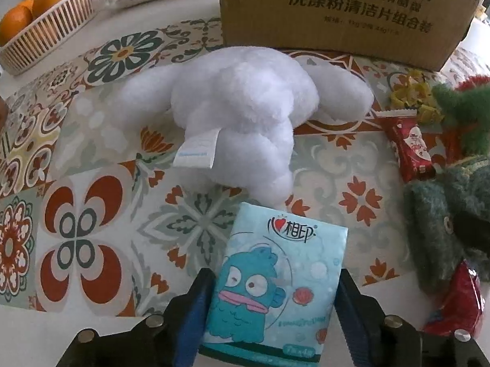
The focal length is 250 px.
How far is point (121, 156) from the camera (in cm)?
14.6
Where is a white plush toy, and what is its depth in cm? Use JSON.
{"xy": [254, 94], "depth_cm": 8.6}
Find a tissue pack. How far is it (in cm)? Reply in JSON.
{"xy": [275, 290], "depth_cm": 9.8}
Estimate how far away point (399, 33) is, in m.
0.160
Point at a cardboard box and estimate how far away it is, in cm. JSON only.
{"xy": [286, 5], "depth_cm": 14.1}
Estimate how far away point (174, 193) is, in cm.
13.9
